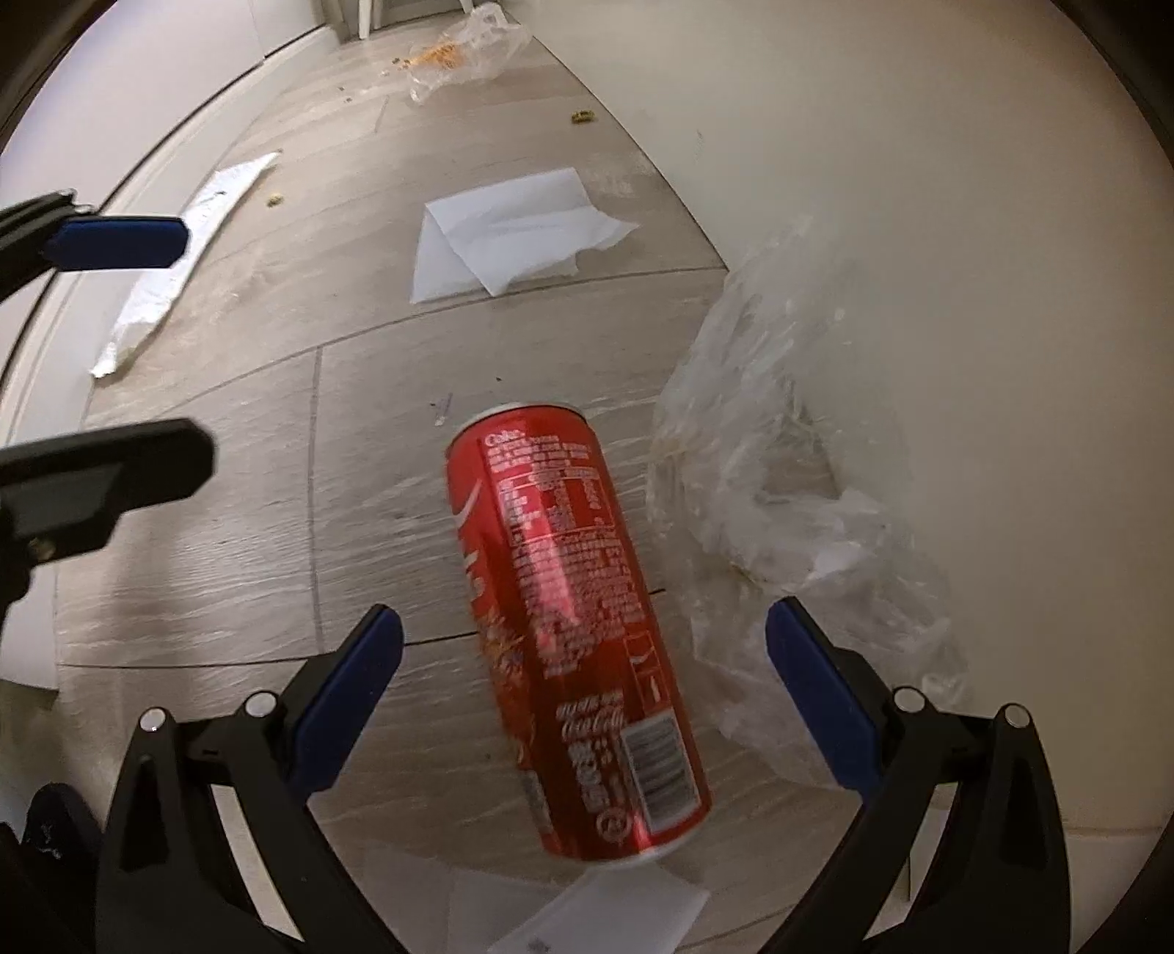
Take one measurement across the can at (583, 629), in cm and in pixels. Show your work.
Physical span ≈ 5.2 cm
Edge pixels: (484, 661), (653, 608)
Span in pixels = √((653 − 484)² + (661 − 608)²) = 177 px
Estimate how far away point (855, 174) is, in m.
0.11
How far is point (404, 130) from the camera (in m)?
0.32
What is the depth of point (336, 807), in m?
0.13
